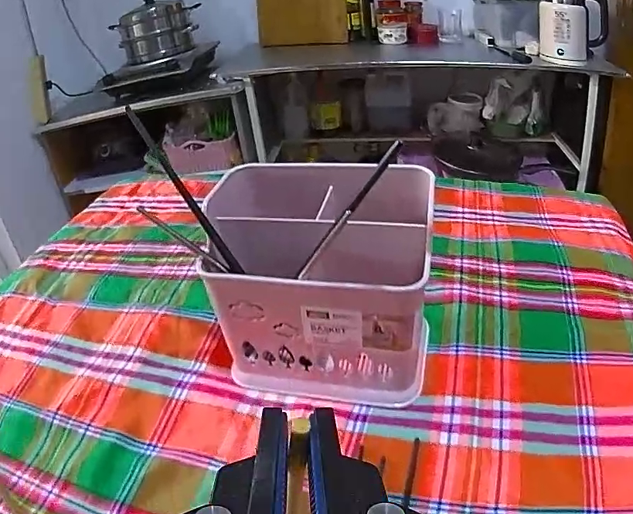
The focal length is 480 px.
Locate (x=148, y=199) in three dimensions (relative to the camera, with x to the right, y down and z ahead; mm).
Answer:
(-245, -88, 669)

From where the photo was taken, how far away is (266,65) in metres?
1.296

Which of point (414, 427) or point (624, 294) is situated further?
point (624, 294)

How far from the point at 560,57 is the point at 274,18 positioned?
966mm

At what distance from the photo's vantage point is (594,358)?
32.6 centimetres

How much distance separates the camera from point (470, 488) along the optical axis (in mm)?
262

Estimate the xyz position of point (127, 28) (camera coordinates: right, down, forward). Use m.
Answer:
(-0.595, -0.755, 1.327)

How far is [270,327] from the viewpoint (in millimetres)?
315

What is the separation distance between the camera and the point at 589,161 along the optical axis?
128.2 centimetres

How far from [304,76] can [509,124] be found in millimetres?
728

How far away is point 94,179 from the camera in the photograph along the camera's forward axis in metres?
1.525

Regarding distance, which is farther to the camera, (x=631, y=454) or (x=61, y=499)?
(x=61, y=499)

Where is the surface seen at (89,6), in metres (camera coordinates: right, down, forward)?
(-0.886, -1.033, 1.565)

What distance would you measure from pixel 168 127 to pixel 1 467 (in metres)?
1.311

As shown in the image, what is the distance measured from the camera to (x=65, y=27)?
1.430 metres

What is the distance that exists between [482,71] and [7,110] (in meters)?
1.591

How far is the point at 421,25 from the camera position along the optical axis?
56.70 inches

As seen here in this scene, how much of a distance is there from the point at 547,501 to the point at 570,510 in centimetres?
1.7

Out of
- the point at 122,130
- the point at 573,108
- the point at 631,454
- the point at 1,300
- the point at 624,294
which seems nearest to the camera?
the point at 631,454

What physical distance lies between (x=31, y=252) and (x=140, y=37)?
793mm

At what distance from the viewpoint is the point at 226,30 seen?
1627 millimetres

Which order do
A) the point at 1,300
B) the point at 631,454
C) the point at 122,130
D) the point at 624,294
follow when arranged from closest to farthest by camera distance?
the point at 631,454 < the point at 624,294 < the point at 1,300 < the point at 122,130

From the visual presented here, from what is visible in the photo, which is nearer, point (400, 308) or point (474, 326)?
point (400, 308)
